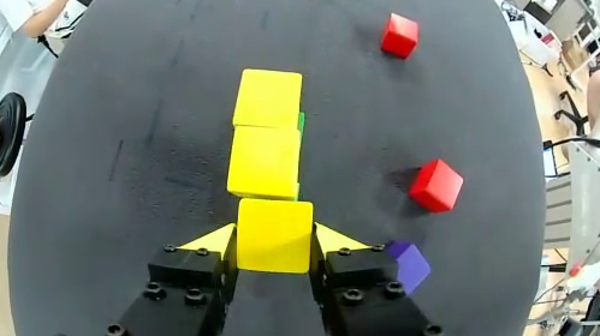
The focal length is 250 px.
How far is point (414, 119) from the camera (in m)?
0.21
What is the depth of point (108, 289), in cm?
16.2
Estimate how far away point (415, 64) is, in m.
0.23
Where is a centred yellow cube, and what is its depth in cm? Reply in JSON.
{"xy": [273, 227], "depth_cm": 10.0}
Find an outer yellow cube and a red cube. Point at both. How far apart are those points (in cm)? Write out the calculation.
Outer yellow cube: pixel (265, 153), depth ≈ 11.3 cm
Red cube: pixel (401, 33), depth ≈ 20.6 cm
Gap across the image ≈ 16.3 cm
Depth gap = 20.6 - 11.3 = 9.3 cm
Total distance = √(gap across the image² + depth gap²) = √(16.3² + 9.3²) = 18.8 cm
